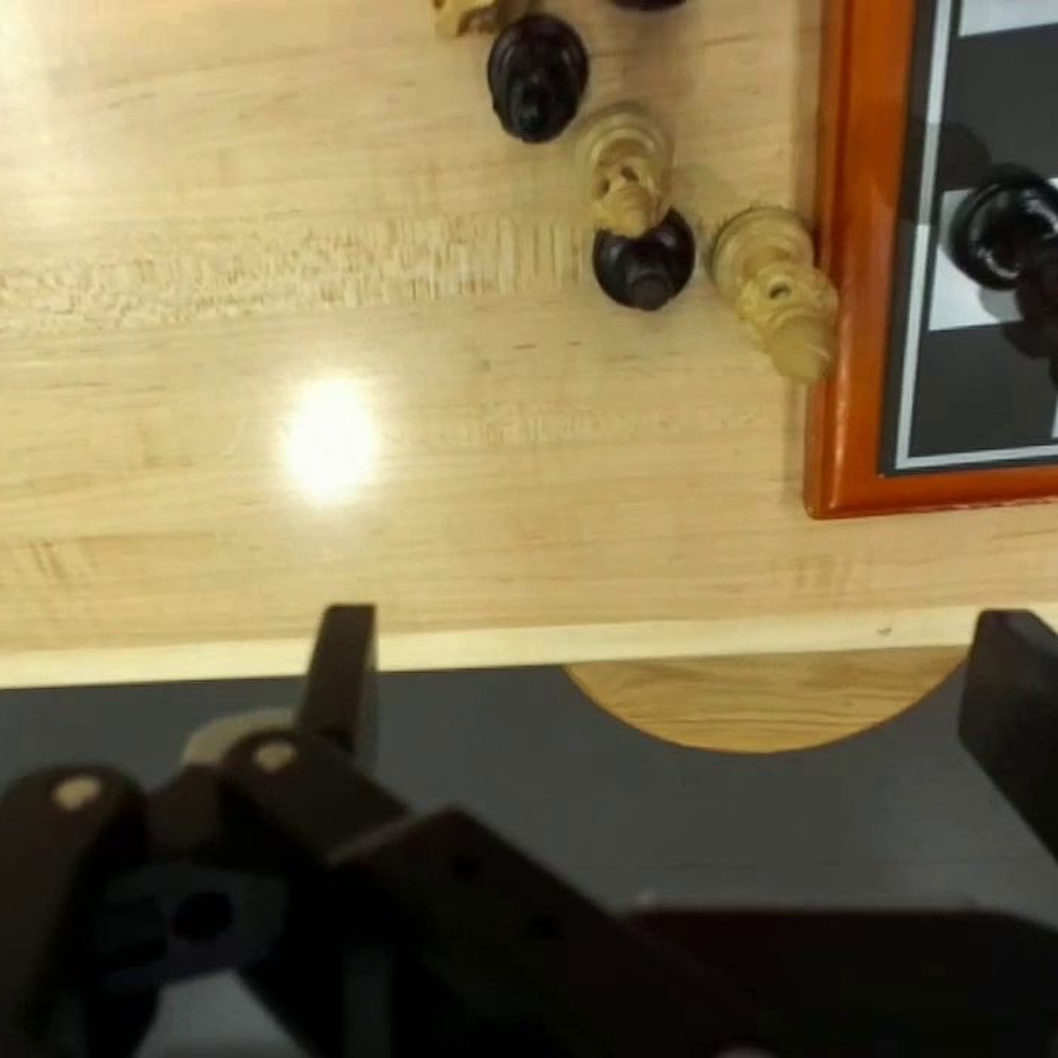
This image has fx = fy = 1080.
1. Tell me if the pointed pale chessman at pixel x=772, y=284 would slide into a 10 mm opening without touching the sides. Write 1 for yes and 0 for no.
0
